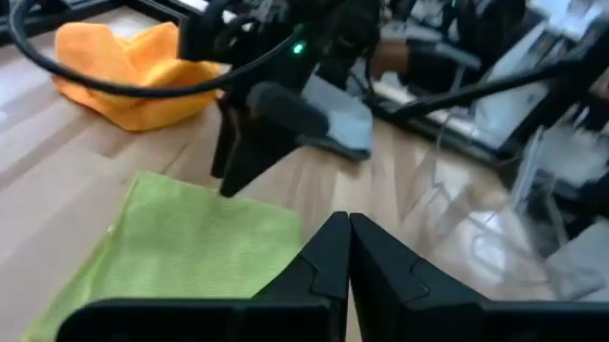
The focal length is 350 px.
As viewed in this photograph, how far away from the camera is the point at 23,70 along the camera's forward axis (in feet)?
1.281

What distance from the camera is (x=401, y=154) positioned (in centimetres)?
56.5

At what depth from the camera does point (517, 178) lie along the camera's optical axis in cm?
58.8

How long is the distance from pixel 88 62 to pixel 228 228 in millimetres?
229

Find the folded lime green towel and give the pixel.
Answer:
[178, 248]

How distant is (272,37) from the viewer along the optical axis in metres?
0.261

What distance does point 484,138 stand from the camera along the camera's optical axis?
2.169ft

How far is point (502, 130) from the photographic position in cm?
66.4

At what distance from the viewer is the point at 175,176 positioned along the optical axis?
1.170ft

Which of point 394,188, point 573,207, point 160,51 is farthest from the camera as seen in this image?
point 573,207

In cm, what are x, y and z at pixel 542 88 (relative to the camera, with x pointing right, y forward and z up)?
(39.5, 56.0, 13.7)

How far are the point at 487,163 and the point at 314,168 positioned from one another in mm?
373

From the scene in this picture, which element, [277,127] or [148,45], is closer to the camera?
[277,127]

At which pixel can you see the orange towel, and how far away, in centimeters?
(135, 68), 37.8 centimeters

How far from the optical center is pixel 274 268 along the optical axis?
0.313 metres

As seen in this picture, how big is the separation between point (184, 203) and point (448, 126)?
51.9cm

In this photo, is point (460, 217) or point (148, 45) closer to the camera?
point (148, 45)

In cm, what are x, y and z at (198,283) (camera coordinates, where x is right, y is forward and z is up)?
(-8.2, 27.7, -8.8)

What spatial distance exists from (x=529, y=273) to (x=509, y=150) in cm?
25.3
